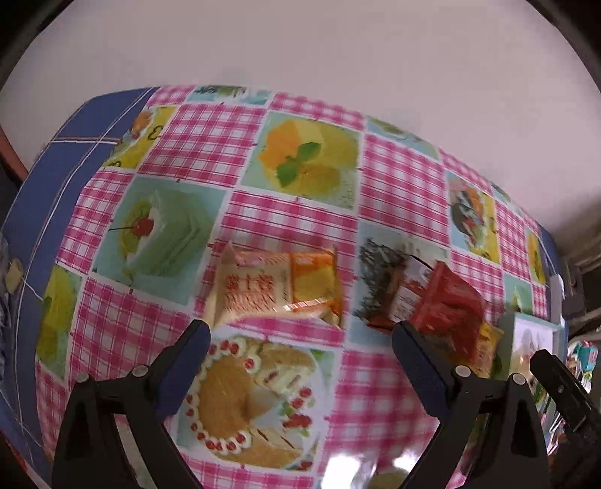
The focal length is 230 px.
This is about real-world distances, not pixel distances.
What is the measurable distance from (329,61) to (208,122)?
0.556ft

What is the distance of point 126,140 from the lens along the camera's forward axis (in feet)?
0.695

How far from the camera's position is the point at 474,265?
0.757ft

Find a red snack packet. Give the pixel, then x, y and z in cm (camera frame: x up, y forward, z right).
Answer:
(447, 305), at (-3.7, 15.2, 11.7)

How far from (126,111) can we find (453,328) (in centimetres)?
50.0

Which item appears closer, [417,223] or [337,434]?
[337,434]

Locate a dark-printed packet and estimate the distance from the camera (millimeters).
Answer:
(411, 293), 176 millimeters

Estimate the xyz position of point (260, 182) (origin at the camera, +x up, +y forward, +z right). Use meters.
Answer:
(0.074, 0.216, -0.038)

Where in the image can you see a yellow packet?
[488, 350]

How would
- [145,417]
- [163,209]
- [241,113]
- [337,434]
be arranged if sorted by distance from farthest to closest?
[241,113], [163,209], [337,434], [145,417]

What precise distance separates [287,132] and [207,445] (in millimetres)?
319

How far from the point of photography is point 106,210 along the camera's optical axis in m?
0.177

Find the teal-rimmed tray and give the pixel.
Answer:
(526, 331)

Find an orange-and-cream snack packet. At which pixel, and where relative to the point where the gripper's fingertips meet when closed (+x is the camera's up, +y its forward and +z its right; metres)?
(278, 290), offset (0.014, 0.018, -0.013)

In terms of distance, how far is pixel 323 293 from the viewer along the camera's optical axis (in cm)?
15.5

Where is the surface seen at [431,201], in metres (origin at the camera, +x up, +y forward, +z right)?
(0.069, 0.243, 0.160)

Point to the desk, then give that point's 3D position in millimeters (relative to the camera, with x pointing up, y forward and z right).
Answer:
[312, 233], at (22, 206, 11)

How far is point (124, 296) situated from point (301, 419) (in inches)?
7.08

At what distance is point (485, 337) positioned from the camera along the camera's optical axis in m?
0.156

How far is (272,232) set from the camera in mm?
201

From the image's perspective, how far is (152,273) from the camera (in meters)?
0.169

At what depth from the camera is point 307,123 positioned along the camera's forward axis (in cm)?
24.4

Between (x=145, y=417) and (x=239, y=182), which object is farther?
(x=239, y=182)
